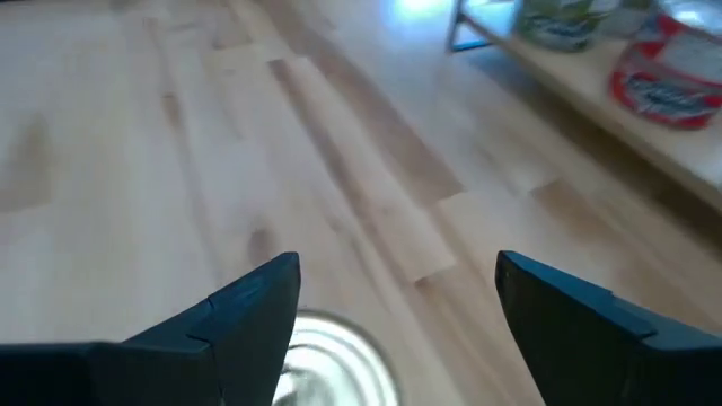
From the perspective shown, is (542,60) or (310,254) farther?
(542,60)

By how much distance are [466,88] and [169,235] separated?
298mm

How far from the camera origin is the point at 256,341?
0.075 metres

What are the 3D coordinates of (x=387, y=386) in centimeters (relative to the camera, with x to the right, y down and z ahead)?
(0.9, 9.1, 18.2)

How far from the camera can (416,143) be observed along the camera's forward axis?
30.7 cm

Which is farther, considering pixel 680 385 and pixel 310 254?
pixel 310 254

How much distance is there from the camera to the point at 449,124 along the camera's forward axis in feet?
1.078

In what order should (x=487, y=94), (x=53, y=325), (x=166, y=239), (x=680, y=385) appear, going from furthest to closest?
(x=487, y=94) > (x=166, y=239) > (x=53, y=325) > (x=680, y=385)

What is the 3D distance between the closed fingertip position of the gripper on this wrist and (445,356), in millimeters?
110

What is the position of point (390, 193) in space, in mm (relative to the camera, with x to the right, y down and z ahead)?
(16, -8, 268)

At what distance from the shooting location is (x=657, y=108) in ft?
0.870

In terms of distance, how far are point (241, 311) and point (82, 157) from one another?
27.9 cm

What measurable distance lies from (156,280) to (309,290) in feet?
0.289

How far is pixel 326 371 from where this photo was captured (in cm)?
18.4

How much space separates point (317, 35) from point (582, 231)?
34.2 cm

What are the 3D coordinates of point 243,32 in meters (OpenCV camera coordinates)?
(-0.143, -0.195, 0.415)

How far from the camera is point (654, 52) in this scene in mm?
255

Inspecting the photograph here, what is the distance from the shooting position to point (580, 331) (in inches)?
2.78

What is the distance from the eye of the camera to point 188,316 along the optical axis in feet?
0.220

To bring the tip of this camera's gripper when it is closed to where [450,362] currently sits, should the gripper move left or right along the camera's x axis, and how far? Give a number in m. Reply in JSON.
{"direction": "right", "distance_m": 0.033}

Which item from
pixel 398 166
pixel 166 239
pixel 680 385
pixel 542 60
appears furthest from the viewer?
pixel 542 60

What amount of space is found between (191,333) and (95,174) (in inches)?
10.24

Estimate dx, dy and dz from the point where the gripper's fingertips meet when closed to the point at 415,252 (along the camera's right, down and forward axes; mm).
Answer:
(20, 12, 127)

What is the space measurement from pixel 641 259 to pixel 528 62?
0.192 m

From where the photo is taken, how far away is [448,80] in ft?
1.242

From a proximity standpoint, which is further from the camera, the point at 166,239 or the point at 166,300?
the point at 166,239

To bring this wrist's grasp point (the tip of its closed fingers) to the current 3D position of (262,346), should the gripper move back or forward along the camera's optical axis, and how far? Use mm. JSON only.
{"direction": "back", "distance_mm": 30}
